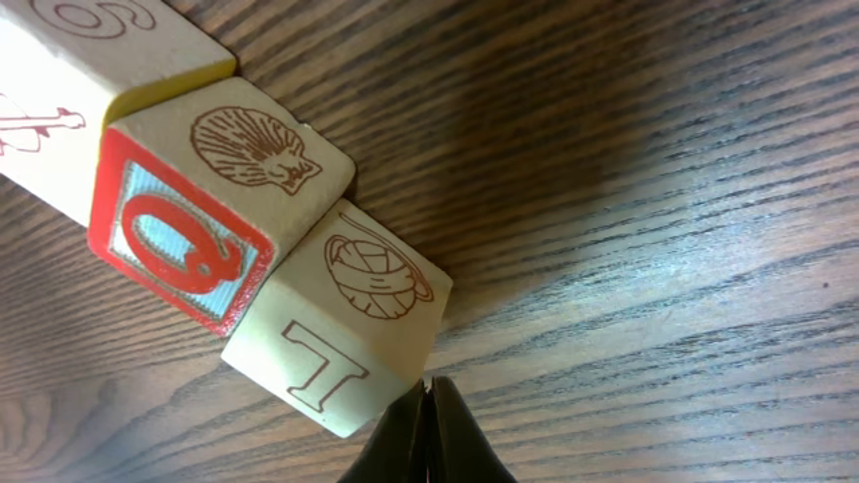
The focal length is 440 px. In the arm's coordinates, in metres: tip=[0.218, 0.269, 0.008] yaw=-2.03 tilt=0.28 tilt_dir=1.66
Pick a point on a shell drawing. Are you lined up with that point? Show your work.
Shell drawing: pixel (251, 146)
Where the gripper would land: (443, 338)
Offset right in the picture ≈ -0.032 m
Offset up in the picture ≈ 0.053 m
Picture right, in the arm's axes = (cos(yaw), sin(yaw)) = (cos(-2.03), sin(-2.03)) = (-0.443, -0.896)
Picture up, in the arm's axes = (-sin(yaw), cos(yaw)) = (0.896, -0.443)
Move = offset right * picture right + offset up * picture up = -0.032 * (-0.443, -0.896) + 0.053 * (0.896, -0.443) = (0.062, 0.005) m
New position = tip + move = (0.218, 0.269) + (0.062, 0.005) = (0.280, 0.274) m
Distance to move = sqrt(0.062^2 + 0.005^2) = 0.062 m
Lined up (within 0.02 m)? 0.062 >= 0.02, so no
